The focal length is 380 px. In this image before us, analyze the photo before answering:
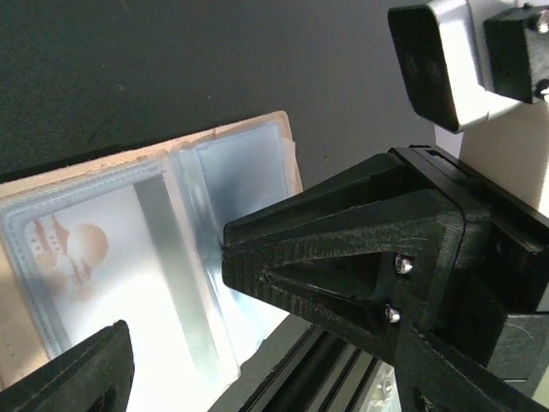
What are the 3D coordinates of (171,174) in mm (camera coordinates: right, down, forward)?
(-38, -11, 138)

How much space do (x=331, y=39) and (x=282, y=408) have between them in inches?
9.64

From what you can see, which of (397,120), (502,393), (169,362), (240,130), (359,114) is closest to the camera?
(502,393)

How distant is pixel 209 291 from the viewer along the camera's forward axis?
152 mm

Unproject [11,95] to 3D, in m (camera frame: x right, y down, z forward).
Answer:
(-0.070, -0.029, 0.099)

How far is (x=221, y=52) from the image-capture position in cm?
17.3

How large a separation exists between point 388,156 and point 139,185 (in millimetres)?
101

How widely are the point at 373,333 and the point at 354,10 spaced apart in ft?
0.905

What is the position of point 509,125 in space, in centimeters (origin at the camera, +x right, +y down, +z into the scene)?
(7.9, -2.7, 13.0)

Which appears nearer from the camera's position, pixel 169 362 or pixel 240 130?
pixel 169 362

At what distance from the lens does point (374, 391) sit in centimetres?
31.3

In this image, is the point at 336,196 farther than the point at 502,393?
Yes

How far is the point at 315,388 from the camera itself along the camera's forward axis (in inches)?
9.26

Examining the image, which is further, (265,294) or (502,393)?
(265,294)

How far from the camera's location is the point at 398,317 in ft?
0.439

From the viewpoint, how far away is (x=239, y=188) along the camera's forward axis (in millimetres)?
173

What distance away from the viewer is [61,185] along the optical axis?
0.105 m

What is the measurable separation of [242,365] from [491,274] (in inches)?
4.45

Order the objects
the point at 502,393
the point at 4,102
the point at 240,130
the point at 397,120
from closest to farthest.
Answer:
1. the point at 502,393
2. the point at 4,102
3. the point at 240,130
4. the point at 397,120

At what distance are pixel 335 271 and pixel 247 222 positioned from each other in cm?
4.2

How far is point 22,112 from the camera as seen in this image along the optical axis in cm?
10.1

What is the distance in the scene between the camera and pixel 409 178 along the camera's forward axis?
0.153m

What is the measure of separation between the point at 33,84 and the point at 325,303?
0.118 meters
